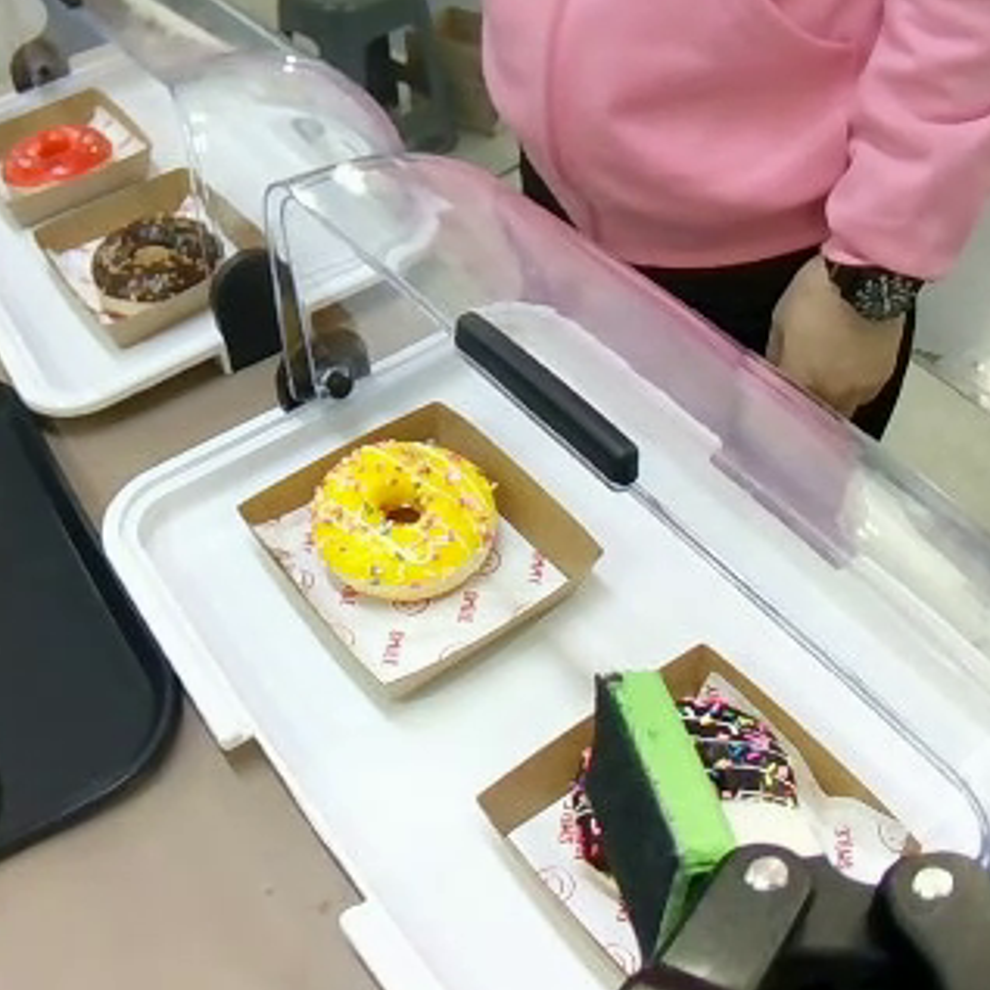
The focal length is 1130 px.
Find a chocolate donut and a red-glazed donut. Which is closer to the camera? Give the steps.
Chocolate donut: pixel (150, 259), depth ≈ 74.1 cm
Red-glazed donut: pixel (60, 154), depth ≈ 84.3 cm
Comparison: 74.1 < 84.3
Closer to the camera: chocolate donut
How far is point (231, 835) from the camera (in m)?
0.469
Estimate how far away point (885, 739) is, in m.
0.429
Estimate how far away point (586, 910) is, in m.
0.411
